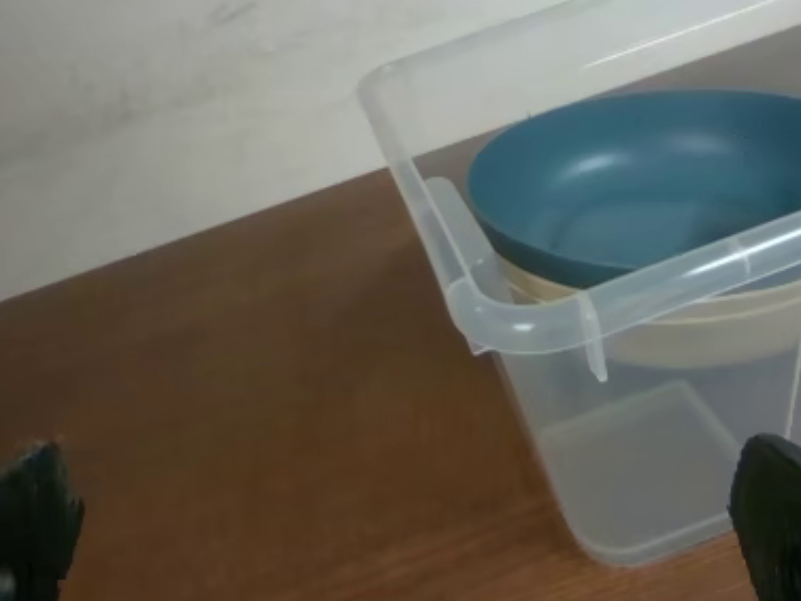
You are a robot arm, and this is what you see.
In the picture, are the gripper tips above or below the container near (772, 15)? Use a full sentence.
The gripper tips appear below the container near (772, 15) in the picture.
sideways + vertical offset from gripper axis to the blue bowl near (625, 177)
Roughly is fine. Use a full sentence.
The in-plane displacement from the gripper axis to the blue bowl near (625, 177) amounts to 13cm to the right and 8cm down.
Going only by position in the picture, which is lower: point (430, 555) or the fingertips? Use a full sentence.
In the picture, point (430, 555) appears lower than the fingertips.
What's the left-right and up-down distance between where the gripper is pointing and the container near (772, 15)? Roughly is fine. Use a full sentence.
Depth aside, aligning with the container near (772, 15) needs a move of 23cm to the right and 0cm up.
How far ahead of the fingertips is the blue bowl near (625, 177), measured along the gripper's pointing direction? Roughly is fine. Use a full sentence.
Along the gripper's pointing direction, the blue bowl lies ahead of the fingertips by 32cm.
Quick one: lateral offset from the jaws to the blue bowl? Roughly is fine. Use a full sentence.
Centering the tool tip on the blue bowl calls for a sideways translation of 13cm to the right.
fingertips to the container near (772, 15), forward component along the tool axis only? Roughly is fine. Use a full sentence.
The fingertips would draw level with the container near (772, 15) after a forward move of 38cm.
